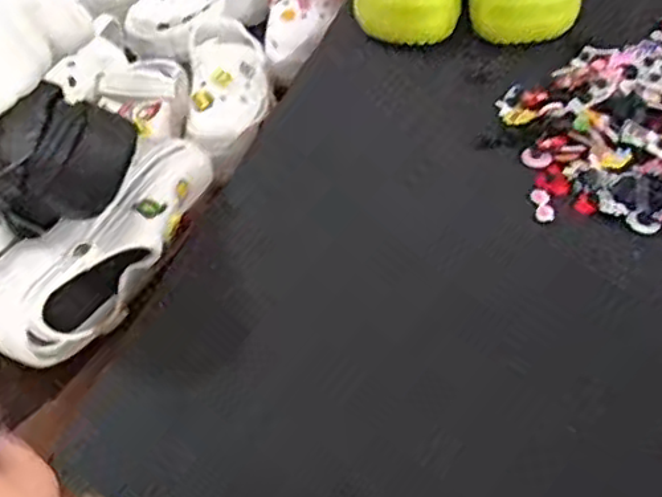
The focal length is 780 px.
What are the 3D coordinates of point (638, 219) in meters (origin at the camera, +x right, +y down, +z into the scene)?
(0.240, -0.023, 0.605)

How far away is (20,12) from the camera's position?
54.4 centimetres

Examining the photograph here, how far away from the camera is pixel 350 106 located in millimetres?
879

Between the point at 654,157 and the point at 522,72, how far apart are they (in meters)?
0.171

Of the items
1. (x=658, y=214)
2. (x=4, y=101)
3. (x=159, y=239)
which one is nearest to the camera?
(x=4, y=101)

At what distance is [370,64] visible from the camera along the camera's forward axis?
2.801ft

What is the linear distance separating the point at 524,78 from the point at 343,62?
0.736ft

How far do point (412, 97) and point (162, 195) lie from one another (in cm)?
29.2

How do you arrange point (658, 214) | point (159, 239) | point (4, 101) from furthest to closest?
1. point (159, 239)
2. point (658, 214)
3. point (4, 101)

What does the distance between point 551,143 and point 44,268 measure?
0.451 meters

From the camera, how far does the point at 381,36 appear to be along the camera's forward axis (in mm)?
827

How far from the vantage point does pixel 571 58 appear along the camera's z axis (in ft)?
2.552

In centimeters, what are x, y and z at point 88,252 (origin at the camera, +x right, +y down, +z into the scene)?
(-20.3, 0.3, 64.8)

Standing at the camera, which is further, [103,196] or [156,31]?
[156,31]

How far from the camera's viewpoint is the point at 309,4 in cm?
98.2

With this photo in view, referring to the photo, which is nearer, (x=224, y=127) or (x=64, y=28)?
(x=64, y=28)

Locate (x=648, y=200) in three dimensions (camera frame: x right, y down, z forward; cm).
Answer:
(24.9, -3.8, 61.0)

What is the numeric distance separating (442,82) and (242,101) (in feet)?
0.713

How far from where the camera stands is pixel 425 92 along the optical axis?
80.7 cm

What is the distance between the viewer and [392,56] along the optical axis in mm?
830

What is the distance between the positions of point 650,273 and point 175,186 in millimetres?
405

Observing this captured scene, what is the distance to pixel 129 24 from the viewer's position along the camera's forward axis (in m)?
1.040

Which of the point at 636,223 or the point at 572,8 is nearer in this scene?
the point at 636,223
